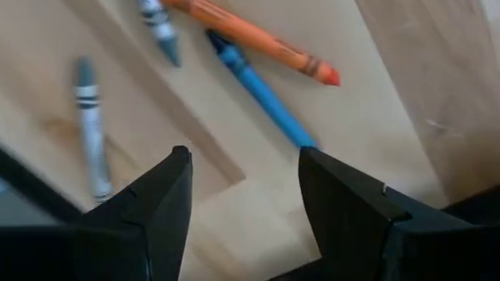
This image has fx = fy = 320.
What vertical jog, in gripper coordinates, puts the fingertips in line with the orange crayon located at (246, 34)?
Shift 37 millimetres up.

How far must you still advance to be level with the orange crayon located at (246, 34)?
38 millimetres more.

